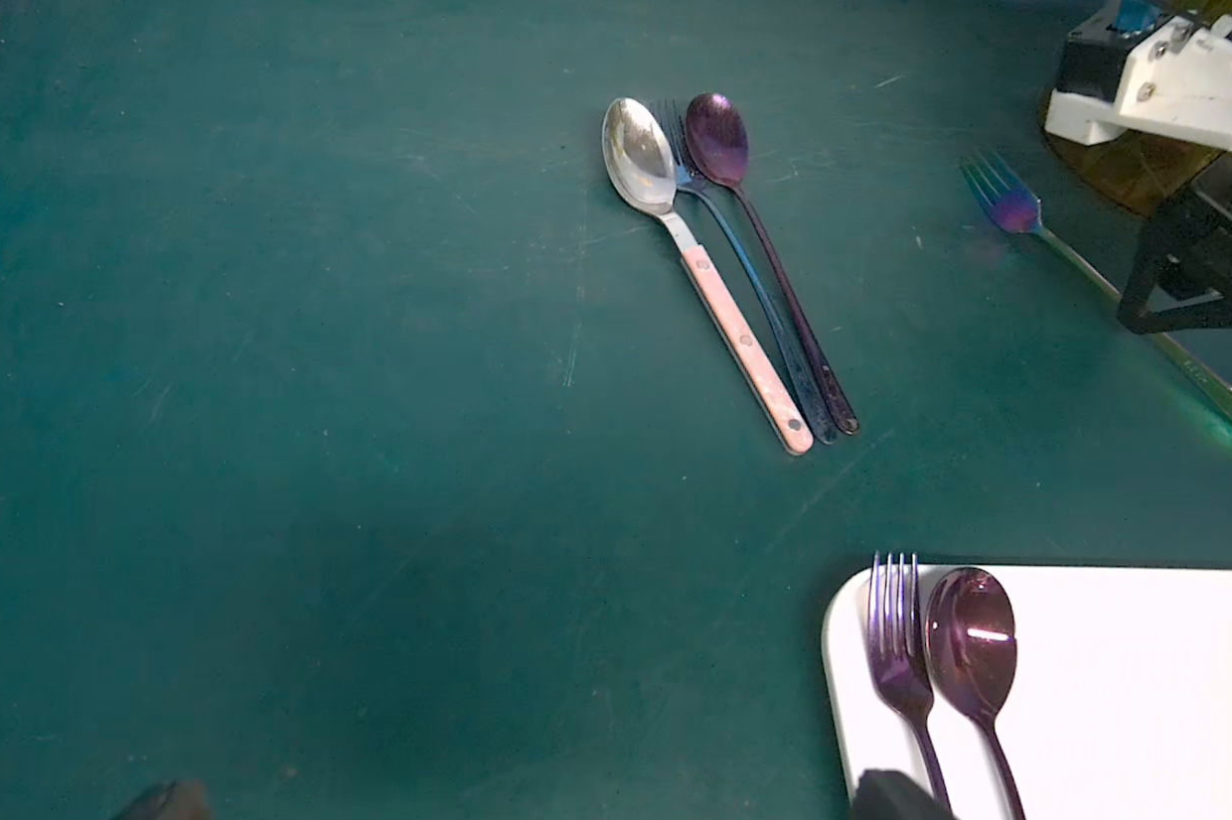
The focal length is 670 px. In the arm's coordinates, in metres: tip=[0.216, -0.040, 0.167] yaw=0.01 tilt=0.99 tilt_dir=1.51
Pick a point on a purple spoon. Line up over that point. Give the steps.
Purple spoon: pixel (712, 123)
Spot straight below the gripper: (482, 789)
Error right in the picture ≈ 0.118 m
Error up in the picture ≈ 0.308 m
Picture right, in the arm's axes = (cos(yaw), sin(yaw)) = (cos(0.01), sin(0.01)) = (1.000, 0.010)
Picture up, in the arm's axes = (-sin(yaw), cos(yaw)) = (-0.010, 1.000)
Move = error right × picture right + error up × picture up = 0.118 × (1.000, 0.010) + 0.308 × (-0.010, 1.000) = (0.115, 0.309) m
Target = tip + move = (0.216, -0.040) + (0.115, 0.309) = (0.331, 0.269) m
Length of the move = √(0.115² + 0.309²) = 0.330 m
Already lined up (within 0.02 m)? 0.330 ≥ 0.02, so no
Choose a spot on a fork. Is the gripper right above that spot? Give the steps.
Fork: pixel (1010, 202)
Spot straight below the gripper: (482, 789)
Error right in the picture ≈ 0.299 m
Error up in the picture ≈ 0.282 m
Picture right, in the arm's axes = (cos(yaw), sin(yaw)) = (cos(0.01), sin(0.01)) = (1.000, 0.010)
Picture up, in the arm's axes = (-sin(yaw), cos(yaw)) = (-0.010, 1.000)
Move = error right × picture right + error up × picture up = 0.299 × (1.000, 0.010) + 0.282 × (-0.010, 1.000) = (0.296, 0.285) m
Target = tip + move = (0.216, -0.040) + (0.296, 0.285) = (0.512, 0.245) m
Length of the move = √(0.296² + 0.285²) = 0.411 m
Lined up (within 0.02 m)? 0.411 ≥ 0.02, so no
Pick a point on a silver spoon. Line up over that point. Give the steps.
Silver spoon: pixel (639, 161)
Spot straight below the gripper: (482, 789)
Error right in the picture ≈ 0.076 m
Error up in the picture ≈ 0.281 m
Picture right, in the arm's axes = (cos(yaw), sin(yaw)) = (cos(0.01), sin(0.01)) = (1.000, 0.010)
Picture up, in the arm's axes = (-sin(yaw), cos(yaw)) = (-0.010, 1.000)
Move = error right × picture right + error up × picture up = 0.076 × (1.000, 0.010) + 0.281 × (-0.010, 1.000) = (0.073, 0.282) m
Target = tip + move = (0.216, -0.040) + (0.073, 0.282) = (0.289, 0.242) m
Length of the move = √(0.073² + 0.282²) = 0.291 m
Already lined up (within 0.02 m)? 0.291 ≥ 0.02, so no
